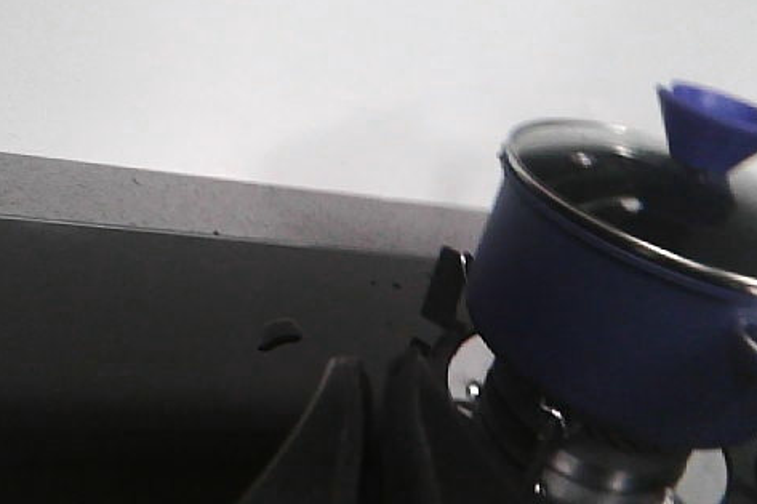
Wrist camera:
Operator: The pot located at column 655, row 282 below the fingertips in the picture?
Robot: no
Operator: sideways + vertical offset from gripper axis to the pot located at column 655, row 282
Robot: 10.7 cm to the right, 6.6 cm down
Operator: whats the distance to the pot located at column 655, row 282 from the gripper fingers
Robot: 21.1 cm
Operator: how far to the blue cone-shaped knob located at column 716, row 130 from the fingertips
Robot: 25.8 cm
